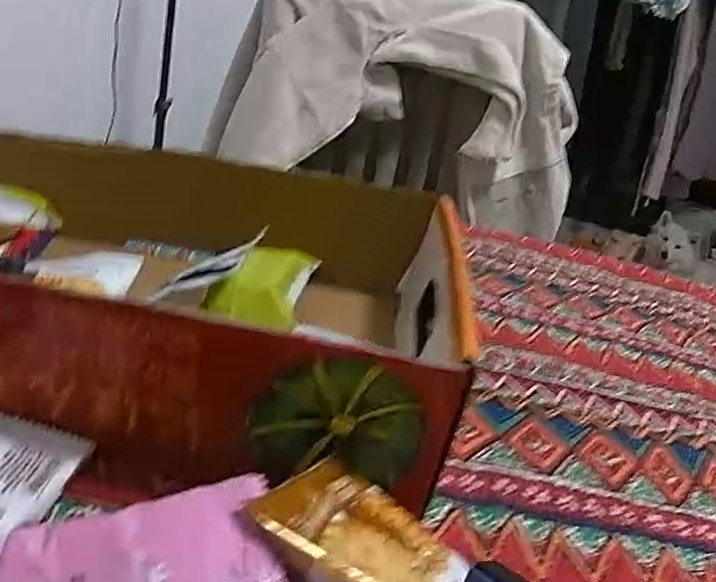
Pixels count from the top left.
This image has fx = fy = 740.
Looking from the camera, how much further away is point (180, 57) than point (515, 51)? Report lengths in cm.
64.7
the depth at point (400, 226)? Report lengths in cm.
44.4
Depth check: is point (122, 491) in front of point (82, 12) from the camera's point of view?
yes
